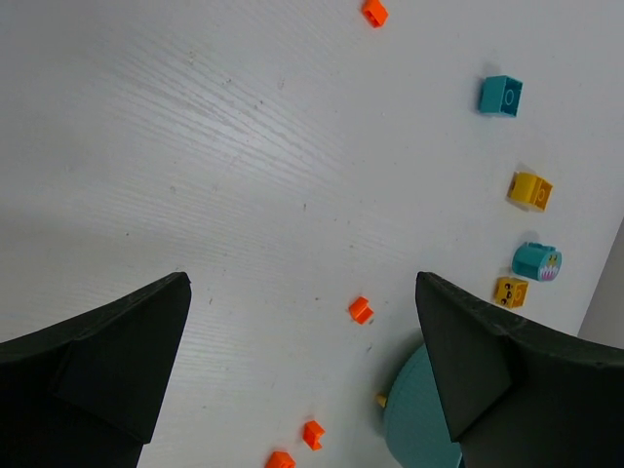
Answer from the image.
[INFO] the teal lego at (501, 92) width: 0.04 m
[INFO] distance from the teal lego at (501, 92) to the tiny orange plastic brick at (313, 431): 0.33 m
